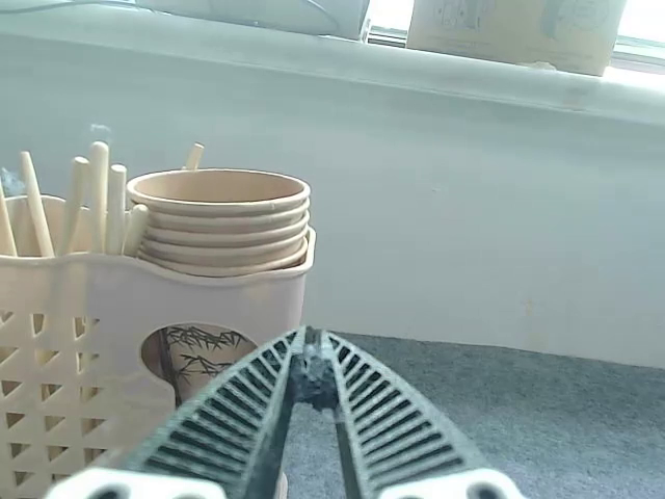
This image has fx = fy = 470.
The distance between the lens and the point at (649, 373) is 0.475 m.
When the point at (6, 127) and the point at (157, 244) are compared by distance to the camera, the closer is the point at (157, 244).
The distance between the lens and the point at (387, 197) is 0.446 m.
